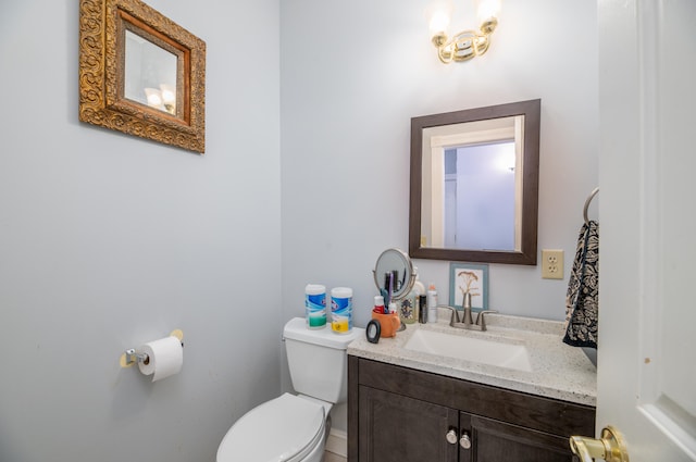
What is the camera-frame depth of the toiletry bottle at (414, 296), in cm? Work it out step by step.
Edges: (417, 267), (402, 323)
Physical size across the view ≈ 26.9 cm
Size in pixels = √((417 − 402)² + (323 − 267)²) = 58 px
Focal length ≈ 290 px
Distance from the camera = focal length × physical size / size in pixels = 290 × 26.9 / 58 = 134.5 cm
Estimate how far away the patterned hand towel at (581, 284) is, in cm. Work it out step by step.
Edges: (590, 220), (581, 347)
Physical size across the view ≈ 38.8 cm
Size in pixels = √((590 − 581)² + (347 − 220)²) = 127 px
Distance from the camera = focal length × physical size / size in pixels = 290 × 38.8 / 127 = 88.6 cm
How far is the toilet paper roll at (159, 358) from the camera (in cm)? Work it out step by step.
Edges: (160, 338), (160, 380)
Physical size across the view ≈ 14.7 cm
Size in pixels = 380 − 338 = 42 px
Distance from the camera = focal length × physical size / size in pixels = 290 × 14.7 / 42 = 101.5 cm
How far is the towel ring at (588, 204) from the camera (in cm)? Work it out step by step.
Edges: (597, 187), (585, 224)
Physical size across the view ≈ 12.9 cm
Size in pixels = √((597 − 585)² + (224 − 187)²) = 39 px
Distance from the camera = focal length × physical size / size in pixels = 290 × 12.9 / 39 = 95.9 cm
